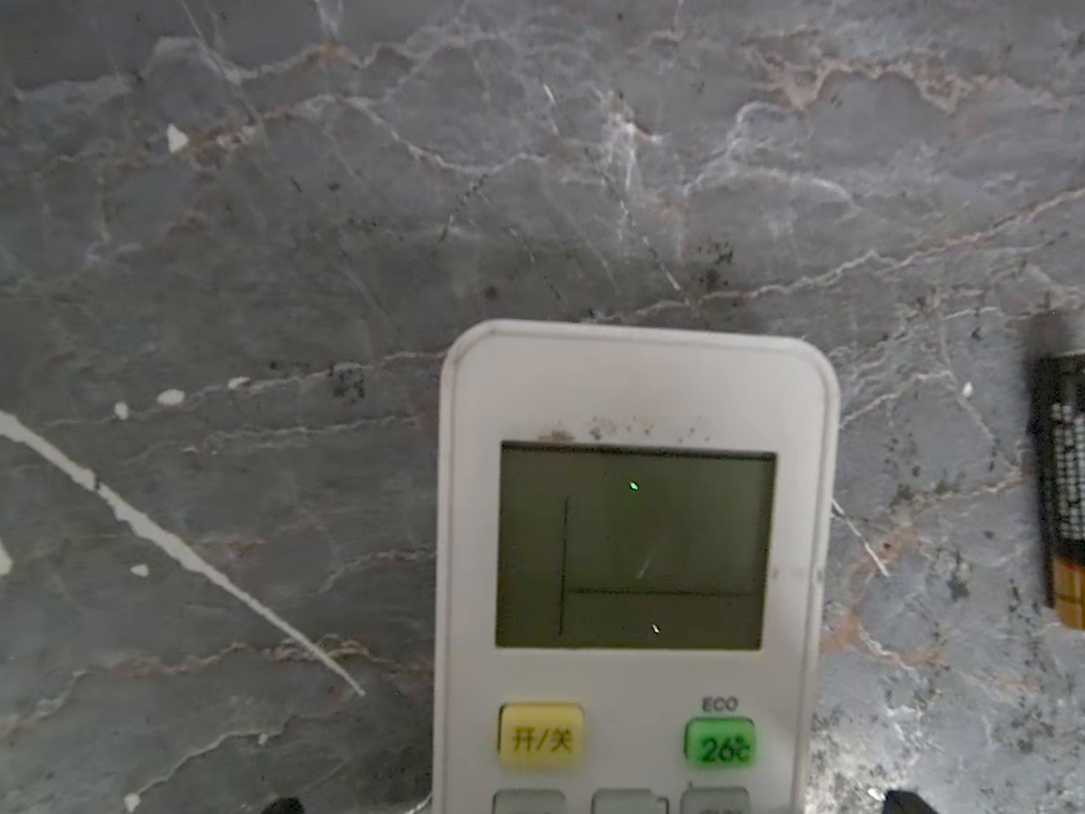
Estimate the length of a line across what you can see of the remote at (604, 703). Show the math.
Real span ≈ 5.5 cm
Opposite edges: (435, 699), (812, 710)
Span in the image = √((812 - 435)² + (710 - 699)²) = 377 px
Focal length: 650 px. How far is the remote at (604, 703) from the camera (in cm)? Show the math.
Depth = focal length × real span / span in the image = 650 × 5.5 / 377 = 9.5 cm
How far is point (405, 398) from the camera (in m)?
0.100
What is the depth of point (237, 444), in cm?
9.8
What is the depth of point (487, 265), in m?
0.099
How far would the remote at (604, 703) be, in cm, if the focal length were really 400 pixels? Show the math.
Depth = focal length × real span / span in the image = 400 × 5.5 / 377 = 5.8 cm
